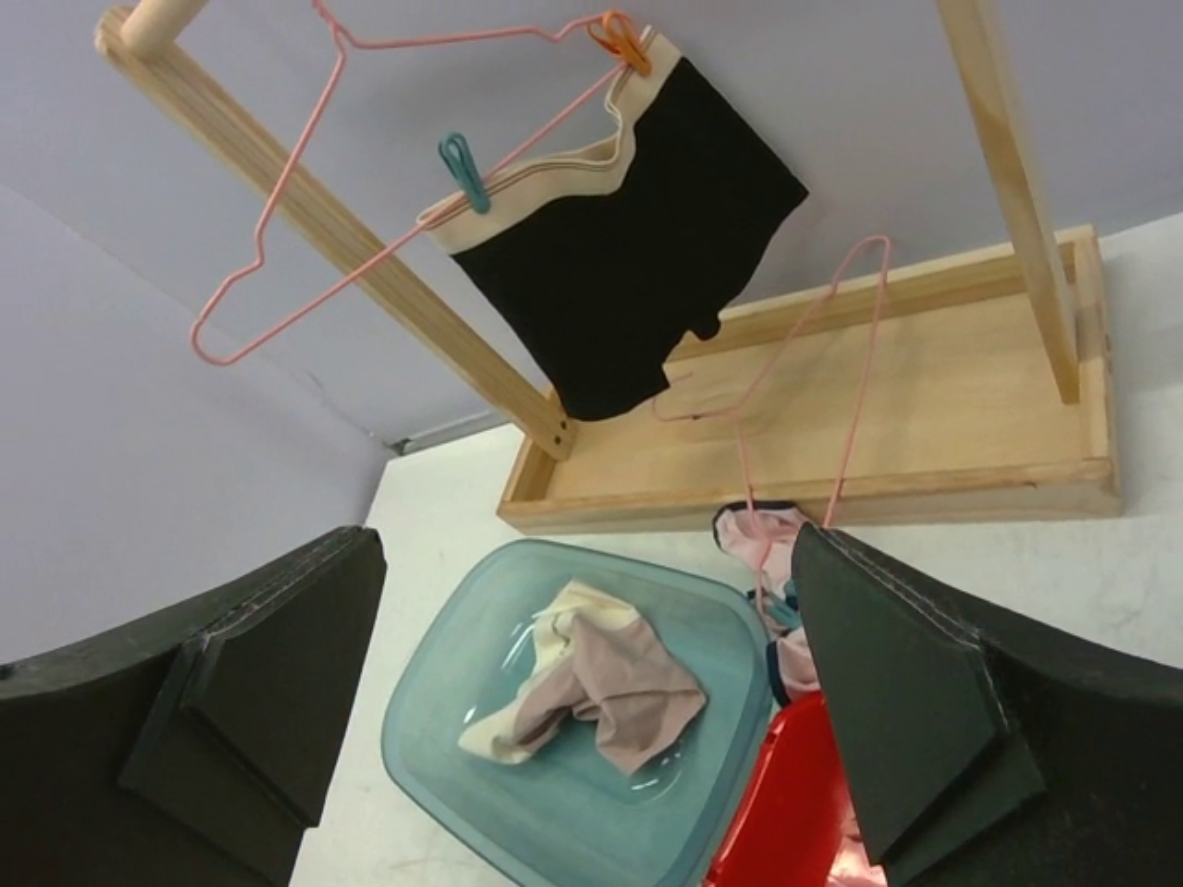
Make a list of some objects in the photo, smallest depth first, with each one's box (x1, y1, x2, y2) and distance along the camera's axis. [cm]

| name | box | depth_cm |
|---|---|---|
| teal clothespin | [438, 133, 492, 214] | 51.0 |
| pink wire hanger | [189, 0, 647, 366] | 53.4 |
| orange clothespin | [588, 11, 652, 76] | 53.4 |
| wooden drying rack | [96, 0, 1120, 532] | 58.7 |
| black cloth | [453, 57, 808, 421] | 59.4 |
| blue plastic basin | [383, 540, 771, 887] | 60.7 |
| beige cloth | [458, 580, 706, 774] | 60.7 |

